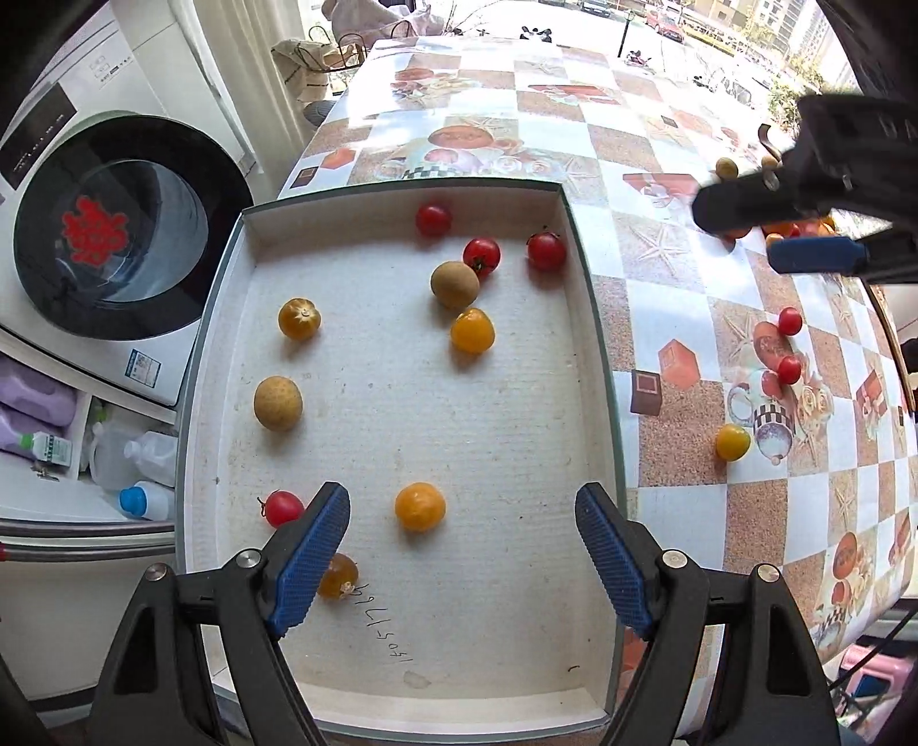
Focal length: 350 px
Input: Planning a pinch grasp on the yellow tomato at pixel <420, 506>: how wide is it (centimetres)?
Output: 2.2 cm.
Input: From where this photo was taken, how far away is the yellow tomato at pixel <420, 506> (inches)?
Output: 5.7 in.
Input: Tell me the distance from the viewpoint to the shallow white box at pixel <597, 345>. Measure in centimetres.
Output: 15.5 cm.
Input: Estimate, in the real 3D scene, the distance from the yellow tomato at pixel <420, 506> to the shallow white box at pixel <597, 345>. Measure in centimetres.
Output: 10.8 cm.
